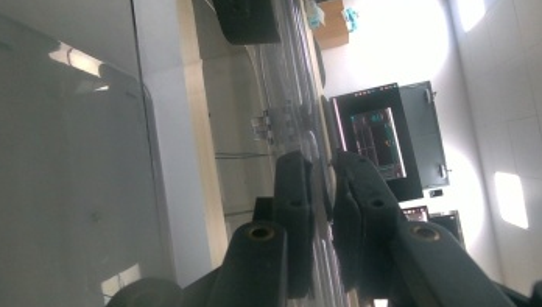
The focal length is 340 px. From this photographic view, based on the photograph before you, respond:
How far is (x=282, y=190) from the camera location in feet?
0.273

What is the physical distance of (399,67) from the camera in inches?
143.75

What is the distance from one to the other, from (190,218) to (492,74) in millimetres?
3687

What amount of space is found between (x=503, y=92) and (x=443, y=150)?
2.695 feet

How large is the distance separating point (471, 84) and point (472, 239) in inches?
66.55

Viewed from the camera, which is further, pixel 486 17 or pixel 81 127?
pixel 486 17

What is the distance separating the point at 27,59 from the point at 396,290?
0.220m

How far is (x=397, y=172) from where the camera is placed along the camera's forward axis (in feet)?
5.480

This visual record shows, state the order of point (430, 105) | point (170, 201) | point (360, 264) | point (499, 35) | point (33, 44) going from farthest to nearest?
point (430, 105) → point (499, 35) → point (170, 201) → point (33, 44) → point (360, 264)

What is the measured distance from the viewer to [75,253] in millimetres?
199

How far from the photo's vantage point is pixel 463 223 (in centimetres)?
358.4

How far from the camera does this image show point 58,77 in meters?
0.214

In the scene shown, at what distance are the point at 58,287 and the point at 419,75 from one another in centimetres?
397.2

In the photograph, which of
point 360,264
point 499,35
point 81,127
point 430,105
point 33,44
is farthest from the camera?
point 430,105

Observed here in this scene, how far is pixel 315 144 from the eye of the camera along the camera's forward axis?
3.94 inches

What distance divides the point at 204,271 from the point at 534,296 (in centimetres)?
31.8

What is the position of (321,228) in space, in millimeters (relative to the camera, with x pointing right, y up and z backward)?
(15, -21, -95)

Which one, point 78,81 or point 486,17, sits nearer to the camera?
point 78,81

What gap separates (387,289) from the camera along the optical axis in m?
0.075

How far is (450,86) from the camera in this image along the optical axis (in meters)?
3.595

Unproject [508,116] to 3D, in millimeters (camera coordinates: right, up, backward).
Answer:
(2215, 350, -3015)

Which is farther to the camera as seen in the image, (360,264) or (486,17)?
(486,17)

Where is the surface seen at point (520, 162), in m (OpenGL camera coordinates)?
(2.301, -0.084, -2.962)
